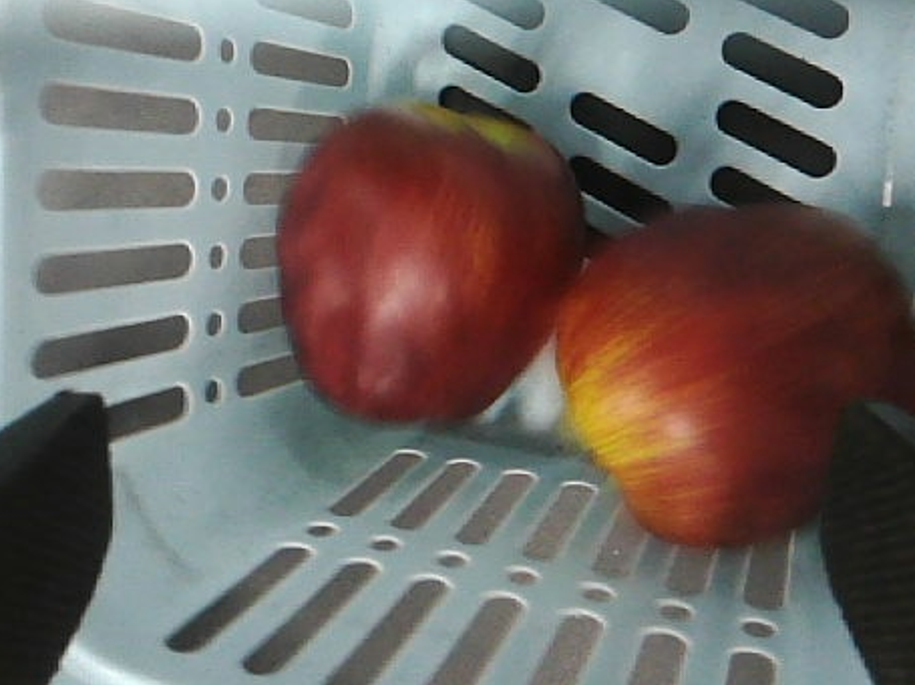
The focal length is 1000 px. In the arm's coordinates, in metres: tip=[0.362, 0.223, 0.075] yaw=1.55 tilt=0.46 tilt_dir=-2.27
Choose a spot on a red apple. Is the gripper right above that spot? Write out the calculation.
Red apple: pixel (431, 227)
Going straight down, the gripper lands at: (652, 327)
Offset right in the image ≈ -0.048 m
Offset up in the image ≈ 0.020 m
Image right, in the arm's axes = (cos(yaw), sin(yaw)) = (cos(1.55), sin(1.55)) = (0.021, 1.000)
Image up, in the arm's axes = (-sin(yaw), cos(yaw)) = (-1.000, 0.021)
Move = offset right × image right + offset up × image up = -0.048 × (0.021, 1.000) + 0.020 × (-1.000, 0.021) = (-0.021, -0.048) m
New position = tip + move = (0.362, 0.223) + (-0.021, -0.048) = (0.341, 0.175) m
Distance to move = √((-0.021)² + (-0.048)²) = 0.052 m
Lined up (within 0.02 m)? 0.052 ≥ 0.02, so no
